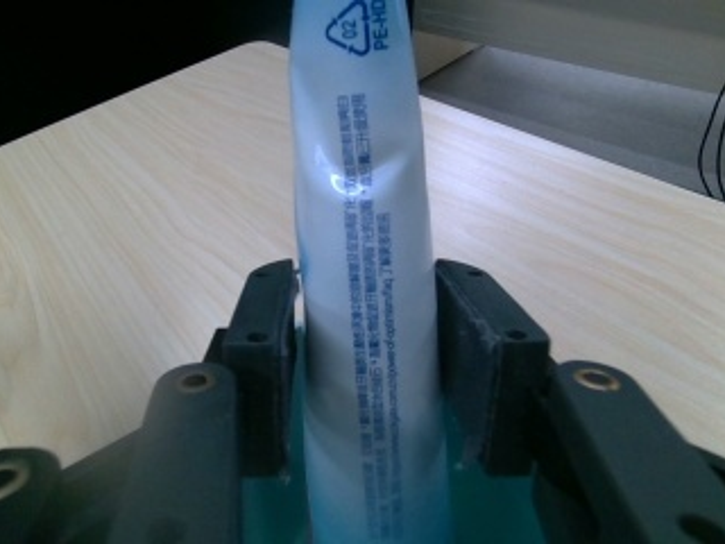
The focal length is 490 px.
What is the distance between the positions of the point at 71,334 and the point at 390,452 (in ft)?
0.804

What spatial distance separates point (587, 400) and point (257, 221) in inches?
11.04

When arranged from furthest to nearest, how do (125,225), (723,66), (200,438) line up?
(723,66), (125,225), (200,438)

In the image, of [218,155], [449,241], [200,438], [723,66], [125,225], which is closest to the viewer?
[200,438]

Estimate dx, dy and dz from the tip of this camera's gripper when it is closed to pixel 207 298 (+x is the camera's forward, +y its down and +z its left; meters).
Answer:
(0.163, 0.009, 0.088)

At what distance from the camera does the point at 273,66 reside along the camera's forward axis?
0.502m

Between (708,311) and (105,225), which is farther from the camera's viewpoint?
(105,225)

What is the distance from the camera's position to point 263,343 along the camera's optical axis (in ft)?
0.240

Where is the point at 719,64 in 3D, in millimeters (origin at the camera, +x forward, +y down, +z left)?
(1155, -460, -786)

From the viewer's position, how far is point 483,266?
27.7 cm

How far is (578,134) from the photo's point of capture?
61.68 inches

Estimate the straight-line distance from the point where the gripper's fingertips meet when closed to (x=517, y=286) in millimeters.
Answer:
172

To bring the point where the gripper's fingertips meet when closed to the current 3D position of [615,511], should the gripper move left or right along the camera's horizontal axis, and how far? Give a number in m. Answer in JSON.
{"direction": "right", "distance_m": 0.026}

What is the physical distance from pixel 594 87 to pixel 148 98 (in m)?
1.689

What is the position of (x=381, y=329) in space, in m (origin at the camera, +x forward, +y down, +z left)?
(0.085, 0.010, -0.003)

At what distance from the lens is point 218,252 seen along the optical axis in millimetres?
303

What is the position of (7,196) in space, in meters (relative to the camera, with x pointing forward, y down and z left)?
(0.375, -0.062, 0.288)

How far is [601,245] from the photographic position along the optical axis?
282mm

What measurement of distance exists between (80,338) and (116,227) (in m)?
0.100

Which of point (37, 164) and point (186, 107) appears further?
point (186, 107)

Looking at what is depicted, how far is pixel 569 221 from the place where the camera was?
0.299 metres

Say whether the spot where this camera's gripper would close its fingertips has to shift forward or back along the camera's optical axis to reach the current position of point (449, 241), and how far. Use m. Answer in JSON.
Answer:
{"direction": "forward", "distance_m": 0.182}

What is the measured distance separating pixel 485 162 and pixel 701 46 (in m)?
1.127

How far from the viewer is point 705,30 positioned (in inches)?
44.65

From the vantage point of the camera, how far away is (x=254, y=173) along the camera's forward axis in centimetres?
36.5

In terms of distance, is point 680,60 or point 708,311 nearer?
point 708,311

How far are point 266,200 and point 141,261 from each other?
0.303 ft
